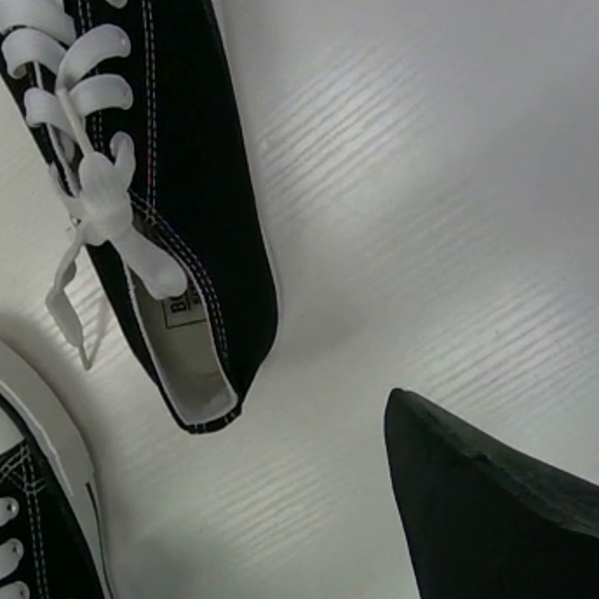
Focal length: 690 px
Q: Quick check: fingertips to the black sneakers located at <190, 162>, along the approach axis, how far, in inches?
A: 4.4 inches
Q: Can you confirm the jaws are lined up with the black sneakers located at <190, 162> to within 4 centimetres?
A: Yes
